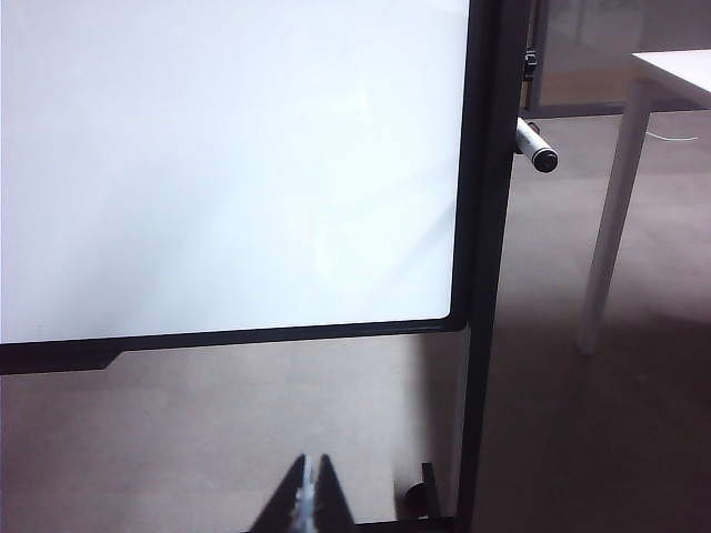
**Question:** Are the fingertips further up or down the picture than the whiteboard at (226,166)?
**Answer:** Down

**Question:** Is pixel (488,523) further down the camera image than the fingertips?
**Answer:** Yes

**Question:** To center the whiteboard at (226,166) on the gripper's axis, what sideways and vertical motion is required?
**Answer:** Left 101mm, down 56mm

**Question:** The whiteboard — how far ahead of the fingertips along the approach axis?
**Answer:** 305mm

